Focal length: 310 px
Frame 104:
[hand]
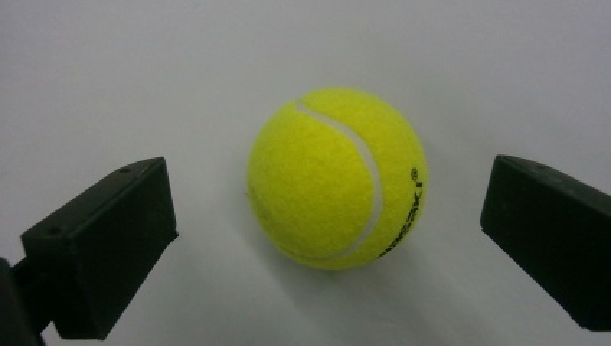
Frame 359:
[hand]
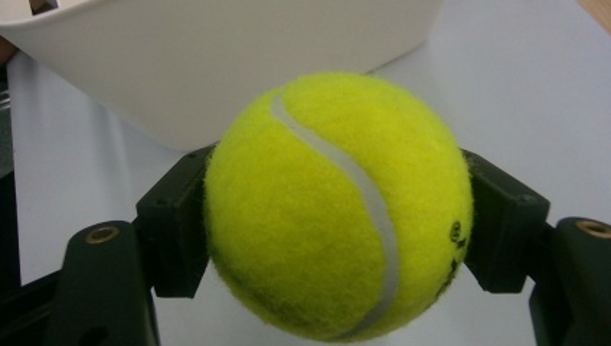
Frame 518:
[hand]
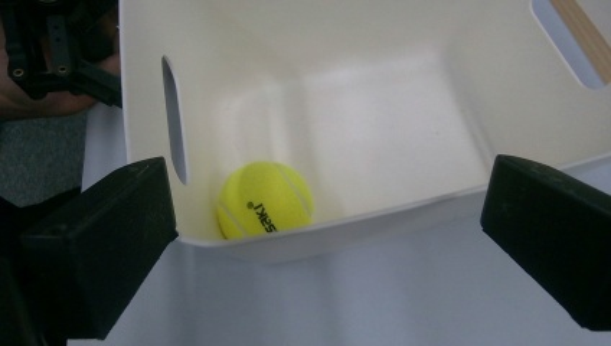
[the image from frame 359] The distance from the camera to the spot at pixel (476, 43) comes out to 26.4cm.
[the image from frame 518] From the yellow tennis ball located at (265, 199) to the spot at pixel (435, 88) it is 20.2cm.
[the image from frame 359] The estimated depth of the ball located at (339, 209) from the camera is 6.1cm.
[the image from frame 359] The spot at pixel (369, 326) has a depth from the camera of 6.7cm.
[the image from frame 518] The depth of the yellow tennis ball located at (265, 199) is 21.0cm.
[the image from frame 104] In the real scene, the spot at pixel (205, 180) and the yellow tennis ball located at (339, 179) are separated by 9.1cm, point to point.
